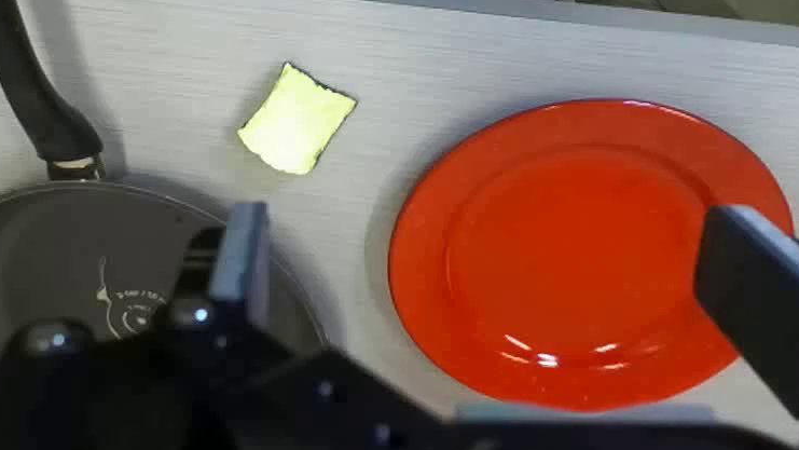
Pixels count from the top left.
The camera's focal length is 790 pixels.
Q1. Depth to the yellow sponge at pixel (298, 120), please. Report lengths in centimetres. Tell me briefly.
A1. 51.3 cm from the camera.

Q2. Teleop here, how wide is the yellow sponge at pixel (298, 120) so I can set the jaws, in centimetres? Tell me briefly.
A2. Roughly 5.1 cm.

